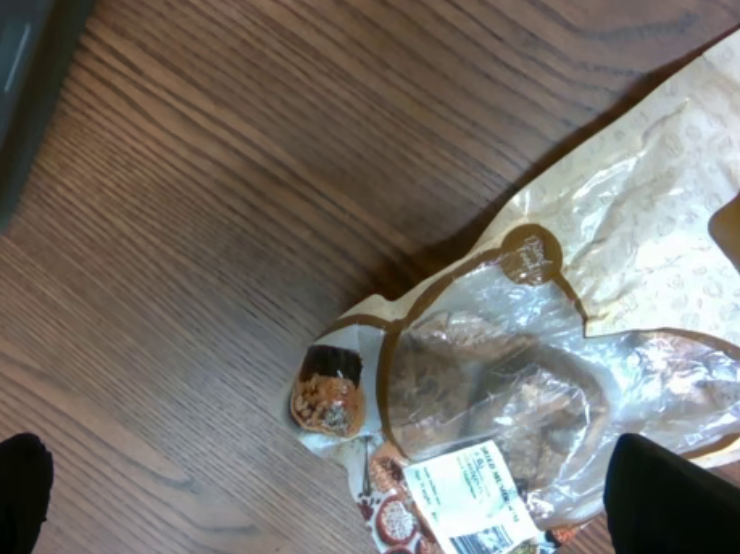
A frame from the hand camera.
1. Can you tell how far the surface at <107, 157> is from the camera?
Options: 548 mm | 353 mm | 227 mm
227 mm
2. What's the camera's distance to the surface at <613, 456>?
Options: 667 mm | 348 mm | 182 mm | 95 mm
95 mm
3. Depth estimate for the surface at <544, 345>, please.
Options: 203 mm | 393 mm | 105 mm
203 mm
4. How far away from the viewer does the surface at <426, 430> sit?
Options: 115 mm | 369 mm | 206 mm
206 mm
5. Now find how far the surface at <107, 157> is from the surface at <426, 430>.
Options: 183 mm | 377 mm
183 mm
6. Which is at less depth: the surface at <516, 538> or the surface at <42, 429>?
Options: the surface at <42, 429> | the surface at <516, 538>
the surface at <516, 538>
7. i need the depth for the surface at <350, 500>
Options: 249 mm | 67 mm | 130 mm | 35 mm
249 mm
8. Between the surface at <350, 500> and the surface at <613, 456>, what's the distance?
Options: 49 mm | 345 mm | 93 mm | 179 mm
179 mm
